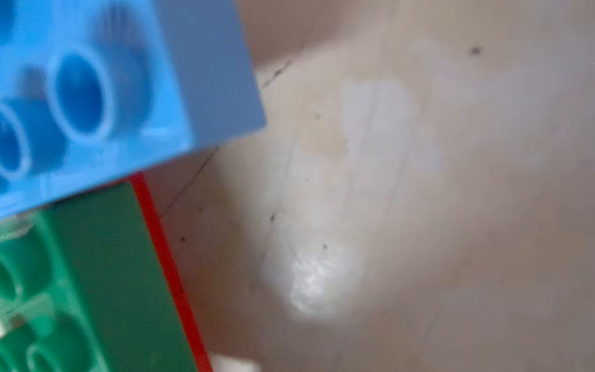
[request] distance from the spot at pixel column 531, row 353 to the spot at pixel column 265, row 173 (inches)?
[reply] Best guess: 2.3 in.
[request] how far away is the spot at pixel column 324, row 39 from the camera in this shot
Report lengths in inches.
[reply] Approximately 2.6 in.
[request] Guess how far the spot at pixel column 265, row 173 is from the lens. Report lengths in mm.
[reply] Maybe 77 mm.
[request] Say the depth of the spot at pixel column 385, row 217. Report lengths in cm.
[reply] 7.0 cm from the camera.
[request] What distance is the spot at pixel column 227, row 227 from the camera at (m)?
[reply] About 0.084 m from the camera.
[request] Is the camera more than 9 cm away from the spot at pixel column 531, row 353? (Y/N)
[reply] N
